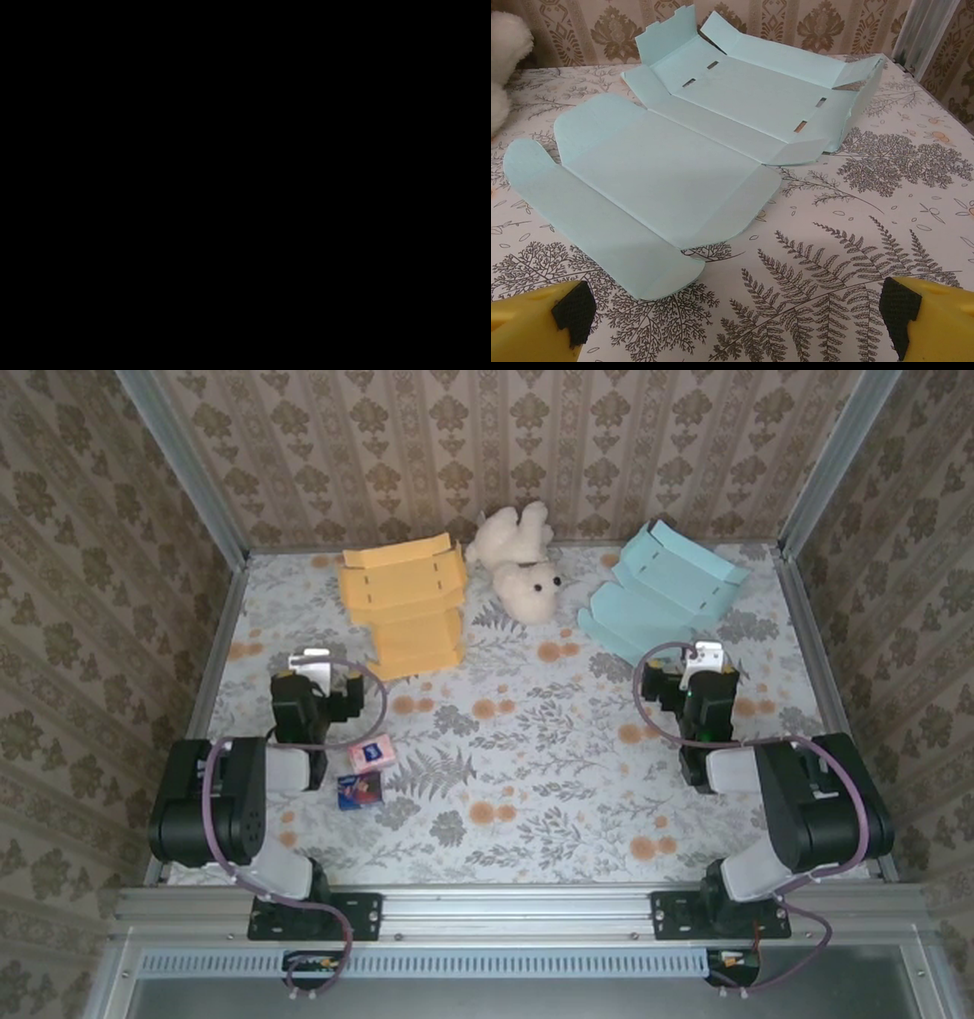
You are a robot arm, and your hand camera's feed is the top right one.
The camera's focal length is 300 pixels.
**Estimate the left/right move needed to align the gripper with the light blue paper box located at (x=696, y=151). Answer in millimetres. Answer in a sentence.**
To line the gripper up with the light blue paper box located at (x=696, y=151), it needs to move 35 mm to the left.

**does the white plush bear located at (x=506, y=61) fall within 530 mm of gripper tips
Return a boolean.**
True

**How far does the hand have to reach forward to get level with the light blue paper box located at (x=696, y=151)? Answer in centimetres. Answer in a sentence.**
Along the tool axis, the light blue paper box located at (x=696, y=151) sits beyond the tool tip by 18.5 cm.

